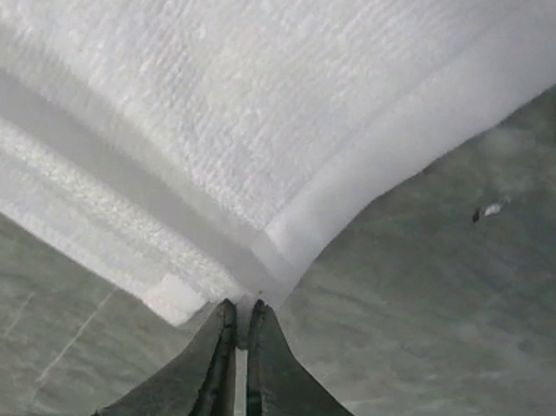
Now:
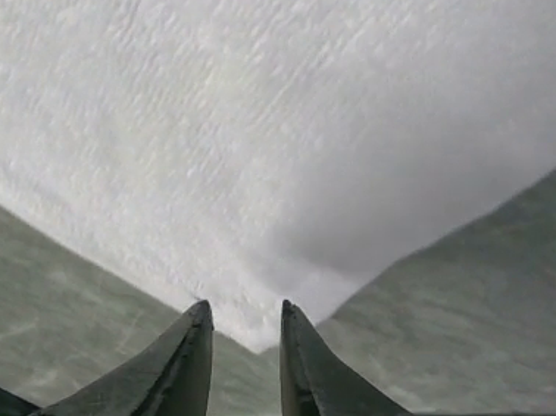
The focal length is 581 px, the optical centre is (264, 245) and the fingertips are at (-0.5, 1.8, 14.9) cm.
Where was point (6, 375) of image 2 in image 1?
out of view
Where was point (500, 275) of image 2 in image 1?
[391, 264]
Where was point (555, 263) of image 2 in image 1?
[441, 253]
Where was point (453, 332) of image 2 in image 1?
[347, 320]
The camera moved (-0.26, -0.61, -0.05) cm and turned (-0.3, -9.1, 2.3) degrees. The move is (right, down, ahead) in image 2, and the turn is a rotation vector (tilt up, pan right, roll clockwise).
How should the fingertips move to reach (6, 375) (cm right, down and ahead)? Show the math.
In image 1: out of view, so can't triangulate
Estimated depth ≈ 30.0 cm
Right of the camera ≈ -13.5 cm
Down from the camera ≈ 6.8 cm
From the fingertips = (right, down, depth) − fingertips = (-13.5, 6.8, 30.0) − (-0.5, 1.8, 14.9) = (-13.0, 5.0, 15.1) cm
Would the fingertips close on that exact spot? no
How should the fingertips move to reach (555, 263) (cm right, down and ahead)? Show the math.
In image 1: (441, 253)
Lens distortion: small
Without the rotation = (441, 253) rotated by (0.3, 9.1, -2.3) degrees = (548, 241)
Parallax in y = 241 − 263 = -22 px
Pixels from centre = 241 − 245 = -4 px
Depth = (focal length × move down − pixels from centre × move ahead) / parallax = (581 × (-0.61) − (-4) × (-0.05)) / (-22) = (-354.41 − 0.2) / (-22) = -354.61 / (-22) = 16.1 cm
Right of the camera = (x − centre x) × depth / focal length = (555 − 264) × 16.1 / 581 = 8.1 cm
Down from the camera = (y − centre y) × depth / focal length = (263 − 245) × 16.1 / 581 = 0.5 cm
From the fingertips = (right, down, depth) − fingertips = (8.1, 0.5, 16.1) − (-0.5, 1.8, 14.9) = (8.6, -1.3, 1.2) cm
Would the fingertips close on that exact spot? no
